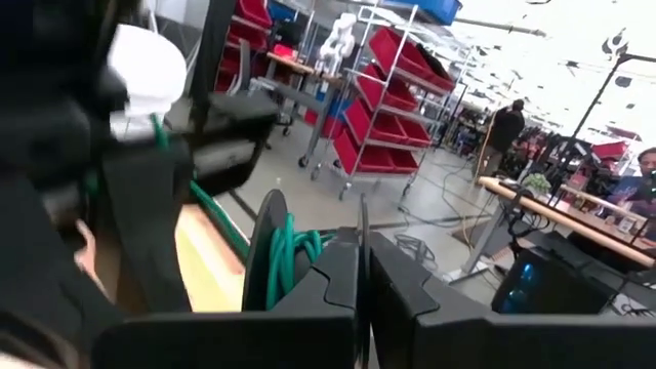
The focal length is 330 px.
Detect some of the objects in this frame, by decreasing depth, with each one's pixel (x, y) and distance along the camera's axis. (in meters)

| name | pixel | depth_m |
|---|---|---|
| red storage bin | [237, 31] | 4.144 |
| red storage bin | [404, 162] | 3.732 |
| red storage bin | [415, 132] | 3.657 |
| red storage bin | [332, 128] | 3.454 |
| red storage bin | [374, 159] | 3.334 |
| white robot | [339, 45] | 3.263 |
| red storage bin | [386, 128] | 3.258 |
| red storage bin | [397, 94] | 3.119 |
| red storage bin | [385, 42] | 2.923 |
| green potted plant | [537, 183] | 2.030 |
| wooden workbench | [596, 229] | 1.809 |
| wooden workbench | [212, 276] | 0.470 |

